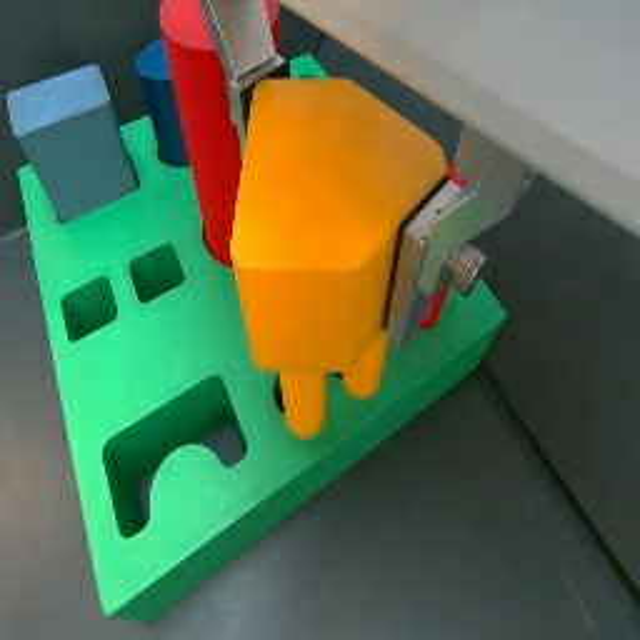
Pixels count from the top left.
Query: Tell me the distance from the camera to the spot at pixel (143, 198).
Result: Approximately 9.9 in.
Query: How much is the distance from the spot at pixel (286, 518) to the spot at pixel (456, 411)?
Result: Approximately 4.7 in.
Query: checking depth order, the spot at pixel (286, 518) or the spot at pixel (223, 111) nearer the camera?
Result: The spot at pixel (223, 111).
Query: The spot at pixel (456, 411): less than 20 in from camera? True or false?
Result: True.
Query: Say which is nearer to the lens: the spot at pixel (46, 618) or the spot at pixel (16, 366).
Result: The spot at pixel (46, 618).
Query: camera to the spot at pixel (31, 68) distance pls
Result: Approximately 10.4 in.
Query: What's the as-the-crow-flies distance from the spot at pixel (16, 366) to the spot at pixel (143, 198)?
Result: Approximately 4.7 in.
